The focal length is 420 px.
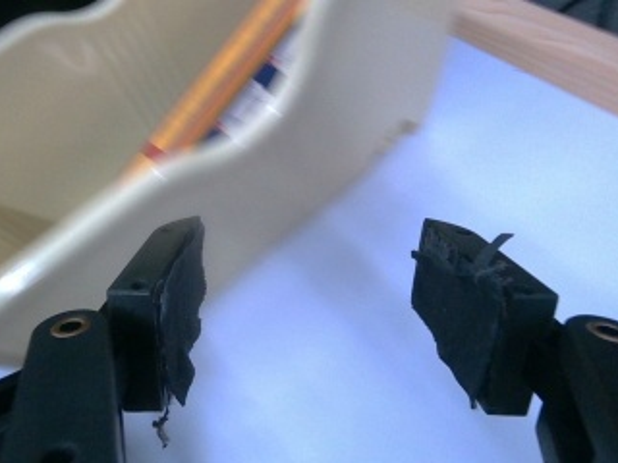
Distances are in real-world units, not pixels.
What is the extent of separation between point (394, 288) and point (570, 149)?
0.169 metres

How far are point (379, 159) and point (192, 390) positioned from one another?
0.224 meters

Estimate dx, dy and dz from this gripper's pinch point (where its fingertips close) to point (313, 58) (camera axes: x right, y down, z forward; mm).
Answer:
(4, -93, 97)

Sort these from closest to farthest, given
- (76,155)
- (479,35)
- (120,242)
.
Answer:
(120,242) → (76,155) → (479,35)

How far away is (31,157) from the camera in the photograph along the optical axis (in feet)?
0.969

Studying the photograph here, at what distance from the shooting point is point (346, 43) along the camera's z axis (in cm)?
22.3

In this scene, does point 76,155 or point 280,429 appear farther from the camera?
point 76,155

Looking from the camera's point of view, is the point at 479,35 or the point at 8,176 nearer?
the point at 8,176

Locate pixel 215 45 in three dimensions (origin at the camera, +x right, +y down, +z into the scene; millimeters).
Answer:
(-76, -152, 334)

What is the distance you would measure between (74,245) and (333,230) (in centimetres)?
18.8

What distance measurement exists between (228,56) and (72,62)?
0.389ft

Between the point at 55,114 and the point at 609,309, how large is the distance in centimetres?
39.2

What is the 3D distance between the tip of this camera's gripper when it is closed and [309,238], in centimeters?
20.7

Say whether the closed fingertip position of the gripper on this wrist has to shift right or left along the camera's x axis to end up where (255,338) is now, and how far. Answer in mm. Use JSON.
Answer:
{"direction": "left", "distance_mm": 35}

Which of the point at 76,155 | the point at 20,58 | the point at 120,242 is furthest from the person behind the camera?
the point at 76,155

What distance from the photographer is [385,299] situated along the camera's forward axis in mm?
291

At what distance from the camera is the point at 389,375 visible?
10.60 inches

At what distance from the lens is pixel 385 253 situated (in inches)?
12.07

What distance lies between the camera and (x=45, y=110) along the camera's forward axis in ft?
0.937

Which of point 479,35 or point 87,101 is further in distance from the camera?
point 479,35

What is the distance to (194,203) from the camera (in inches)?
8.57

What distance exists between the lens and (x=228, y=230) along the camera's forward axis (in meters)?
0.263

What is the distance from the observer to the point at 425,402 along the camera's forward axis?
0.260 m

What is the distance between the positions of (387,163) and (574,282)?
0.490 feet

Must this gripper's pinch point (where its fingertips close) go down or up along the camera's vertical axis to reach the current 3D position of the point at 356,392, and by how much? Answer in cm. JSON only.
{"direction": "down", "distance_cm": 9.5}

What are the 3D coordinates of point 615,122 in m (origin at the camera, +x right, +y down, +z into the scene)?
(0.225, -0.081, 0.332)

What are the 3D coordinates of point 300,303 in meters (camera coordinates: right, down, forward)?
(-0.007, 0.051, 0.297)
